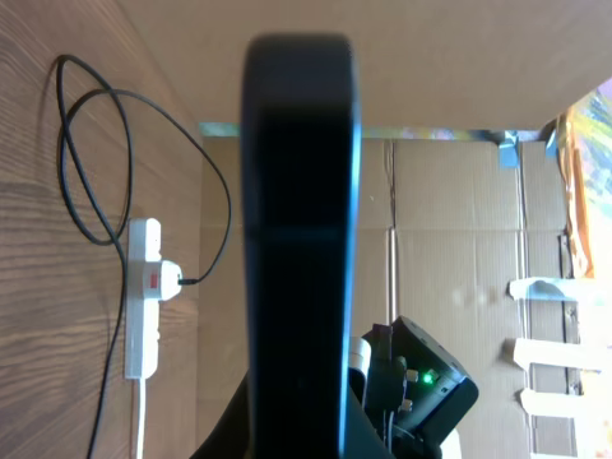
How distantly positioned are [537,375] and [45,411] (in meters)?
0.952

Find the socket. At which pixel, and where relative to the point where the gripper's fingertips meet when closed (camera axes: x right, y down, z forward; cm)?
[143, 300], offset (-20.5, 5.6, 42.8)

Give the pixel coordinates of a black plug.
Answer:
[191,282]

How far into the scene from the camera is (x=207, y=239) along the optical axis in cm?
95.8

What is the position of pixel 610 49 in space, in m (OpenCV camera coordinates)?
(0.449, -0.267, 0.611)

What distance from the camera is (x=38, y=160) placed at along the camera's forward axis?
345 mm

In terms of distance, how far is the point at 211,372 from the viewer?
928mm

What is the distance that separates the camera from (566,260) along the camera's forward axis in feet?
3.125

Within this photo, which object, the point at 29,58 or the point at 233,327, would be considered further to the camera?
the point at 233,327

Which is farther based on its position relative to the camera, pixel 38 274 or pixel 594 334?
pixel 594 334

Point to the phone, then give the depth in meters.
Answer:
(301, 218), 0.051 meters

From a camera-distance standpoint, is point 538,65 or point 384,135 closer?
point 538,65

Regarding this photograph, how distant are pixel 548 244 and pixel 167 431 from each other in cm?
89.1

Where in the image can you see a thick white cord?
[142,421]

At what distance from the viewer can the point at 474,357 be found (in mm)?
927

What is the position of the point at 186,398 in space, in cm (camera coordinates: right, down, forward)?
(-23.8, 33.7, 81.9)

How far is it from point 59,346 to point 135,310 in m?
0.148

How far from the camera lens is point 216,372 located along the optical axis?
92.8 centimetres

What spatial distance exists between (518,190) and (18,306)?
0.979 metres

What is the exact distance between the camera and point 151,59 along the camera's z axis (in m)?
0.618

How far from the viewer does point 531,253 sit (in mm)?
952
